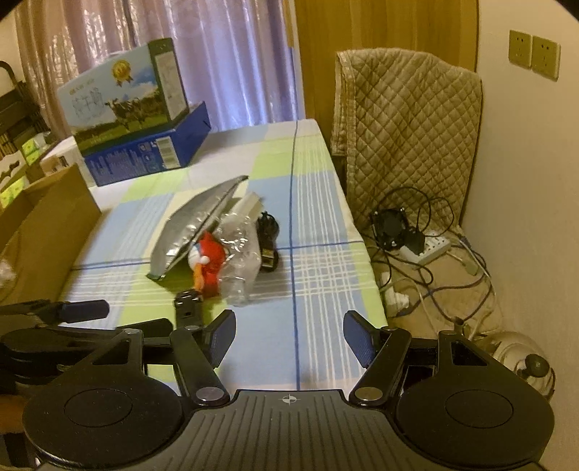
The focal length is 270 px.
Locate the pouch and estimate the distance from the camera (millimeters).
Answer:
(197, 226), 326 millimeters

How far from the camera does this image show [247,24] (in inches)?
39.01

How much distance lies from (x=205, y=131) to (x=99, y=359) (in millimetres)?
691

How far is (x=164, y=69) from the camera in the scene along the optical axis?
418 millimetres

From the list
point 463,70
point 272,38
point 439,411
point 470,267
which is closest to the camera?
point 439,411

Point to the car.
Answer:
[187, 305]

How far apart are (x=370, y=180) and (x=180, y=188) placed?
0.477 metres

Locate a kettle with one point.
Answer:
(525, 362)

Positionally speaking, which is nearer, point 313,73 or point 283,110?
point 313,73

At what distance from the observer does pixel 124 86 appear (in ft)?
1.302

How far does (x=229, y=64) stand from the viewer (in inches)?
44.99

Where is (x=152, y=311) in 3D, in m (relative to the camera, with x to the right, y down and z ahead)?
(-0.167, 0.077, 0.299)

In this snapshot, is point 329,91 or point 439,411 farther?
point 329,91

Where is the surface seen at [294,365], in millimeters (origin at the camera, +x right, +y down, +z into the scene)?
(6, 110, 241)

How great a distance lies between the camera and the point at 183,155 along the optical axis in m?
0.528

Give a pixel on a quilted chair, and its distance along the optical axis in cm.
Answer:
(408, 133), 60.2 cm

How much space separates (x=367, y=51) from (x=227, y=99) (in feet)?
3.390

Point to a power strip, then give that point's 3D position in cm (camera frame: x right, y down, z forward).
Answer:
(427, 250), at (38.7, 0.4, 68.0)

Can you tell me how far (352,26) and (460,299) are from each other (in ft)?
2.394

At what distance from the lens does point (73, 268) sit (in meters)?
0.369

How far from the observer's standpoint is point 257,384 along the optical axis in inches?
9.08

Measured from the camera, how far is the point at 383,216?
2.442 feet
